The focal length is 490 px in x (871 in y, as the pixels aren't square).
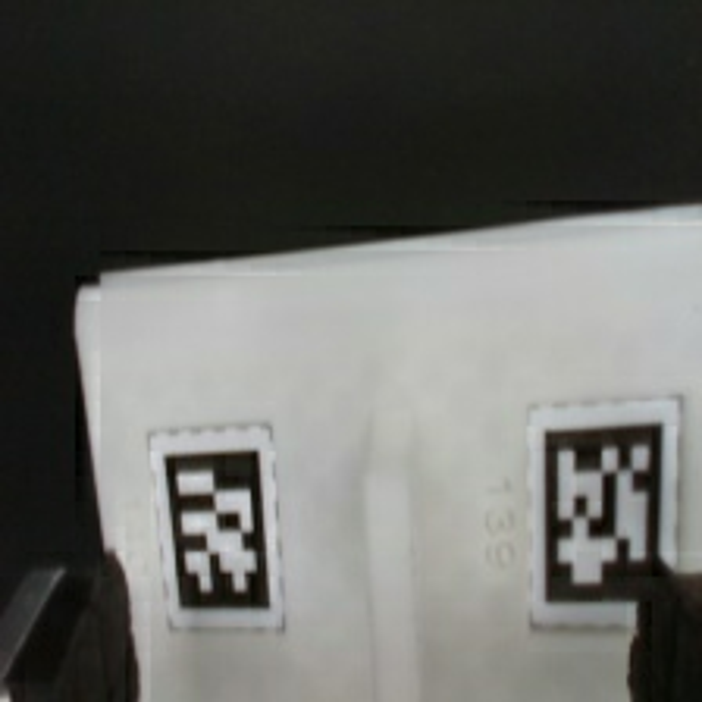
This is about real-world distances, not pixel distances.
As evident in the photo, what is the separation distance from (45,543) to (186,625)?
0.144 feet

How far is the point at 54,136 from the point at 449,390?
0.089 meters

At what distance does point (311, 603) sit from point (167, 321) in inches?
1.71

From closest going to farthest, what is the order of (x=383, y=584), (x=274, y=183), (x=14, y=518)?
1. (x=383, y=584)
2. (x=274, y=183)
3. (x=14, y=518)

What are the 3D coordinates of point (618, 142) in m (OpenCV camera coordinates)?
(0.048, -0.021, 0.092)

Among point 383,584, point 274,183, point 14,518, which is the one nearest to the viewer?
point 383,584

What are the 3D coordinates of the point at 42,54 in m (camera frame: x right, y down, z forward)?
(-0.067, -0.035, 0.105)

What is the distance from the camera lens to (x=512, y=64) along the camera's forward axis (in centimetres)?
9.2

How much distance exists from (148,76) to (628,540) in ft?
0.350

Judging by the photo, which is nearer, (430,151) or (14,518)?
(430,151)

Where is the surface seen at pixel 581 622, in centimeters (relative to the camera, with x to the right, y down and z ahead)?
(4.3, 3.0, 9.5)

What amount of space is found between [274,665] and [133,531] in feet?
0.112

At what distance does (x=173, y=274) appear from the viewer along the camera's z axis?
9.9 cm

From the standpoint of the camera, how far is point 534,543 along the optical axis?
0.094 m

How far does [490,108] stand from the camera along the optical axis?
0.308 ft

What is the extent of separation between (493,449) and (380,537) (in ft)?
0.086

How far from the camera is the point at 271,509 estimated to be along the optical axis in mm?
101

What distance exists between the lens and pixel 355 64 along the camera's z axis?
96mm

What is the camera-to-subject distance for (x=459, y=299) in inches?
3.55

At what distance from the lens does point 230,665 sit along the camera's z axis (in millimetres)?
107

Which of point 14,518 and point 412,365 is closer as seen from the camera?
point 412,365

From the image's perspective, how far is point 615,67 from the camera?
0.090 meters
